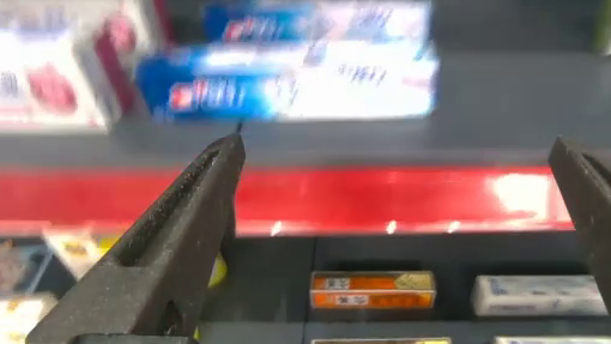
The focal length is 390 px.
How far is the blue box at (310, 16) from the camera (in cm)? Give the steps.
True size ≈ 18.5 cm
Endpoints: (204, 16), (429, 18)
Size in the image = sqrt((429 - 204)^2 + (18 - 16)^2) = 225 px
Depth = focal length * true size / size in the image = 390 * 18.5 / 225 = 32.1 cm
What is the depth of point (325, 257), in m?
0.613
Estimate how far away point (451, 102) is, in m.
0.274
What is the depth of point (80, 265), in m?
0.510
